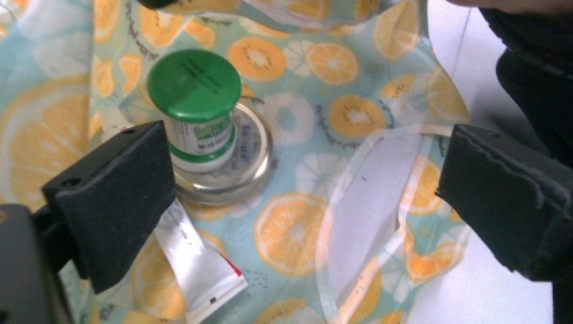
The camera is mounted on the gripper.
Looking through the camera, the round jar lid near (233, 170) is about 17 centimetres away.
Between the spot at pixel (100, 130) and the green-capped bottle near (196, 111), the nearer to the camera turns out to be the green-capped bottle near (196, 111).
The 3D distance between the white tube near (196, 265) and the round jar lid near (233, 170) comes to 5 centimetres.
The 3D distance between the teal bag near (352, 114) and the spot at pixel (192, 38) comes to 14 centimetres.
